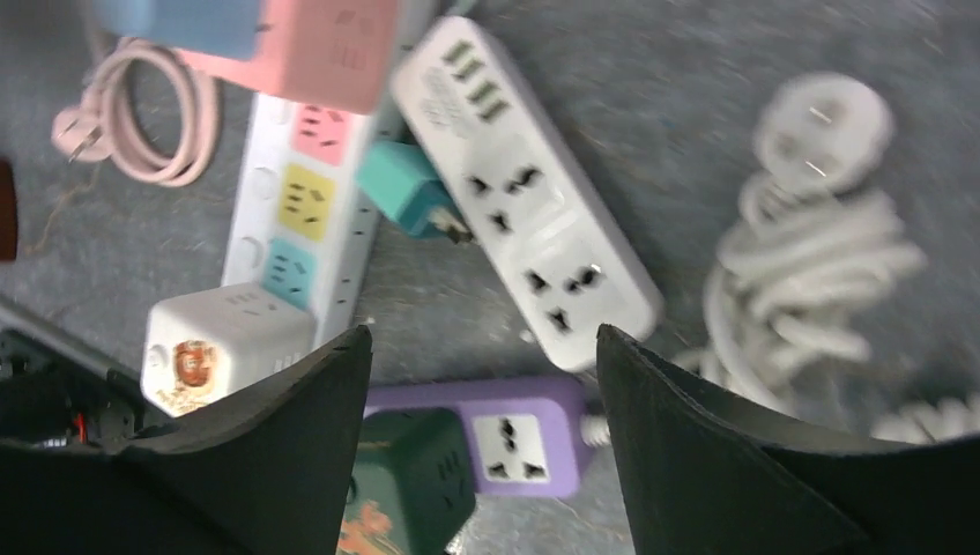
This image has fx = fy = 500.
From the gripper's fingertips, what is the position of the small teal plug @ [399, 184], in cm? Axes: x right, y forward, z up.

(-3.9, 7.7, 6.0)

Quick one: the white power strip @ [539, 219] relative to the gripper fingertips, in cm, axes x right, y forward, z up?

(2.3, 6.0, 4.2)

